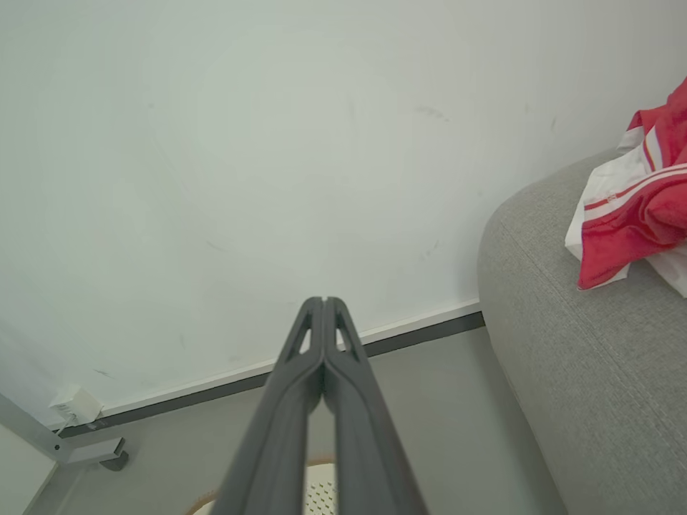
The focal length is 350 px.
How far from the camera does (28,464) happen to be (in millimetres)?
679

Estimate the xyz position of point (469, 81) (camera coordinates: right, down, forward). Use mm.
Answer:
(175, -245, 492)

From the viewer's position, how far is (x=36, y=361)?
0.775m

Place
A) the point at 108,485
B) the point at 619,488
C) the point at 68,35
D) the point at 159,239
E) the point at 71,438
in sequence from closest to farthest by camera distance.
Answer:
the point at 619,488 < the point at 68,35 < the point at 159,239 < the point at 108,485 < the point at 71,438

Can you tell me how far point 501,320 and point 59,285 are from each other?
78.5 cm

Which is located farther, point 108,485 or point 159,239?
point 108,485

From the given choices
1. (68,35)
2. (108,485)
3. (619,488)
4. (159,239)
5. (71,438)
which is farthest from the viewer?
(71,438)

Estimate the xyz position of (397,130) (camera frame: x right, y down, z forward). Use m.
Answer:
(0.079, -0.188, 0.523)

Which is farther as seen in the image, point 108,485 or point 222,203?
point 108,485

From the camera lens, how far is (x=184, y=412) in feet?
2.692

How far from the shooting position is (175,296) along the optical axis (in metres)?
0.675

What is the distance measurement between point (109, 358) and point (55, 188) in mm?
408

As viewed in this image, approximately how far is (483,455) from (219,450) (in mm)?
502

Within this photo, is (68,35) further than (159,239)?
No

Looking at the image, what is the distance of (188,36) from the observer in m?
0.454

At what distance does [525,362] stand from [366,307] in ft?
1.235

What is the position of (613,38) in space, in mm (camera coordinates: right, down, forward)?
(362, -293, 467)

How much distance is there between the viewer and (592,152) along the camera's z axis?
1.782 feet

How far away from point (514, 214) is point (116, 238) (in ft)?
2.081

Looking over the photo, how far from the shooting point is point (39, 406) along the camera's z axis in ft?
2.824

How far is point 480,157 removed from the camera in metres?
0.547

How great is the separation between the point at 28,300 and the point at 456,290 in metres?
0.863

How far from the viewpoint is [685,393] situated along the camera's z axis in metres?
0.195
